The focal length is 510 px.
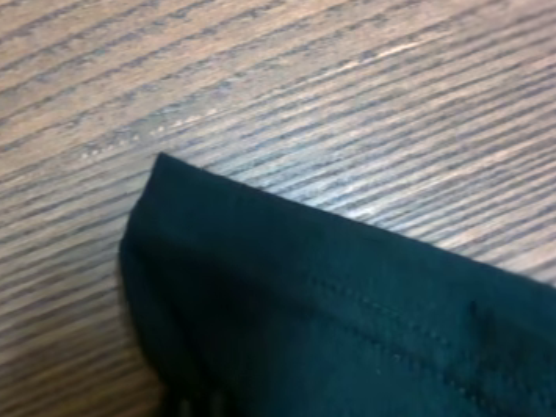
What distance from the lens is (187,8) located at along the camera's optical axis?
0.122m

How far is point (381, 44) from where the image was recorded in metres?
0.126

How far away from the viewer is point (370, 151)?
11.8 centimetres

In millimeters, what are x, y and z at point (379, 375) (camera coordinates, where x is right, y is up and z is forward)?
(20, -33, 104)

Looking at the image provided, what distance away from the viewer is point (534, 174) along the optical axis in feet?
0.402

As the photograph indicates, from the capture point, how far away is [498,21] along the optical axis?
0.133 metres

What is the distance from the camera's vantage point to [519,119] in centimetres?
12.6

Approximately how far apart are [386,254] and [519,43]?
0.064m

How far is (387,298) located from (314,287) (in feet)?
0.050

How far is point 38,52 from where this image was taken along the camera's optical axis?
11.3 cm

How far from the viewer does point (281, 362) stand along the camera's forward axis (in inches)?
4.02

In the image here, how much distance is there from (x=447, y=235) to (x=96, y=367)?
7.9 centimetres

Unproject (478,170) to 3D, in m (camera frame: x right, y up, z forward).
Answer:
(0.044, 0.008, 0.121)

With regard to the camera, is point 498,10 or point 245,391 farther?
point 498,10

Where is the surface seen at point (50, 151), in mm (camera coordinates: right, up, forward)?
(-50, 13, 107)

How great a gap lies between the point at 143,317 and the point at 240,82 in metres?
0.057

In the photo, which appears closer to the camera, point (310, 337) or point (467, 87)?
point (310, 337)

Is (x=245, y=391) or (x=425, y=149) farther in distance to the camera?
(x=425, y=149)

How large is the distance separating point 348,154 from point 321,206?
0.014 metres

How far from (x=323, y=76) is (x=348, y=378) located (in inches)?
2.65

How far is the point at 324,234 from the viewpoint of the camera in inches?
4.29
